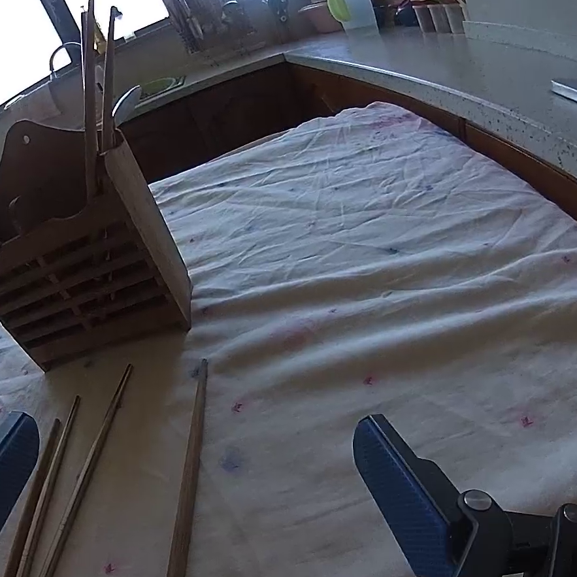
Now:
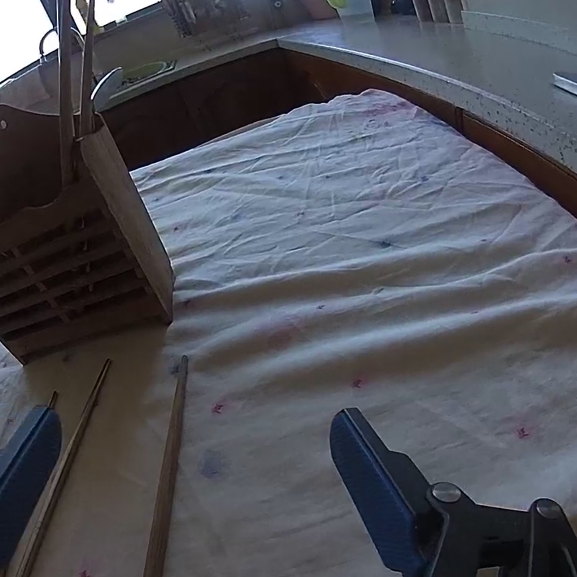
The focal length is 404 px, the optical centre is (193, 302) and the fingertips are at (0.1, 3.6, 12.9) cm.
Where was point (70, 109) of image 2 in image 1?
[94, 125]
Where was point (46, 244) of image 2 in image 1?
[70, 254]
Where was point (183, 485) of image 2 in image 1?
[205, 480]
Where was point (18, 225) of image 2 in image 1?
[43, 236]
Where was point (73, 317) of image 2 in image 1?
[95, 324]
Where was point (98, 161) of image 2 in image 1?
[120, 175]
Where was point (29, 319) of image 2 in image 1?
[52, 327]
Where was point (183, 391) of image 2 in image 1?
[204, 392]
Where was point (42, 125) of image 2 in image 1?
[64, 141]
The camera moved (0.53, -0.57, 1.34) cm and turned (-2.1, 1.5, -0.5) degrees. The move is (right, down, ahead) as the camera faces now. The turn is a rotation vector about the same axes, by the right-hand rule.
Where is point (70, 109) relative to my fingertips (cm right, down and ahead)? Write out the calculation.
In image 1: (94, 125)
Lens distortion: too large to triangulate
Depth ≈ 20.0 cm
Right of the camera ≈ -6.9 cm
Down from the camera ≈ -10.8 cm
From the fingertips = (right, down, depth) - fingertips = (-6.9, -10.8, 20.0) - (0.1, 3.6, 12.9) = (-7.0, -14.4, 7.1) cm
Between the fingers? no
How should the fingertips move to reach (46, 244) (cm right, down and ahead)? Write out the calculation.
In image 1: (70, 254)
Lens distortion: too large to triangulate
Depth ≈ 24.3 cm
Right of the camera ≈ -9.3 cm
Down from the camera ≈ -3.7 cm
From the fingertips = (right, down, depth) - fingertips = (-9.3, -3.7, 24.3) - (0.1, 3.6, 12.9) = (-9.4, -7.3, 11.4) cm
Between the fingers? no
